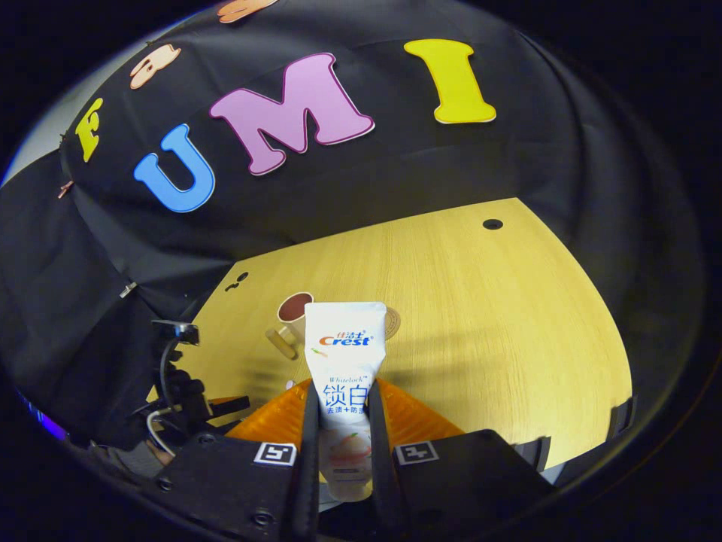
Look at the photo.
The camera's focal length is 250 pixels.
**What's the depth to the cup at <292, 310>?**
roughly 46.4 centimeters

**How far is the surface at <489, 141> from me, looking through this camera?**
roughly 52.9 centimeters

**How far is the white toothpaste tube at <344, 361> from me, looking through this camera?**
roughly 12.7 centimeters

